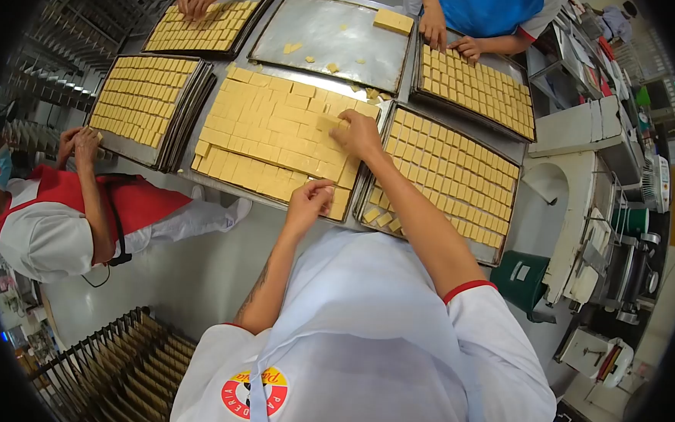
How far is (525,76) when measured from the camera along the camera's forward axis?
0.524 m

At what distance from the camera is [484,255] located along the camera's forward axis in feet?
1.831

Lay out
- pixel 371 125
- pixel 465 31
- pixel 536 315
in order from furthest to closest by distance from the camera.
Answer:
pixel 536 315
pixel 465 31
pixel 371 125

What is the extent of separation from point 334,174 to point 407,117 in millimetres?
234

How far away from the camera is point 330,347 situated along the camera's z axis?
21.5 cm

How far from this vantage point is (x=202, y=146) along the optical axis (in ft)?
1.677

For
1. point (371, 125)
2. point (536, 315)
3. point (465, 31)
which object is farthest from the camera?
point (536, 315)

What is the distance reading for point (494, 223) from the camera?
1.810 feet

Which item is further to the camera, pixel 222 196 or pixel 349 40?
pixel 222 196

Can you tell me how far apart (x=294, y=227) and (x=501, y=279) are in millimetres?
1569

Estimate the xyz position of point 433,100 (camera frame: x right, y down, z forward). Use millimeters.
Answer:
(260, -296, 546)

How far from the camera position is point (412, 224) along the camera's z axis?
363 mm

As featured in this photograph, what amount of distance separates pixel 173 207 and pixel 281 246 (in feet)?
1.978

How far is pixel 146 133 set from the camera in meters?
0.427

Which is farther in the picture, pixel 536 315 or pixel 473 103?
pixel 536 315

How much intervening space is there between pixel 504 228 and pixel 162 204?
1.114m

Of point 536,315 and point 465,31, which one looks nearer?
point 465,31

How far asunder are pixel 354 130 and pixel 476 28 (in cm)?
58.4

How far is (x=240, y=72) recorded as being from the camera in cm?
50.3

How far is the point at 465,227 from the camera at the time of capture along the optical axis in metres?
0.545

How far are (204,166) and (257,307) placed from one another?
37.9cm

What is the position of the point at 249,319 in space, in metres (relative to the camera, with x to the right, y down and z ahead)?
(-0.156, 0.196, 0.368)

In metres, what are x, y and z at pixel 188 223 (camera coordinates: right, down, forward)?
(-0.599, 0.056, 0.812)
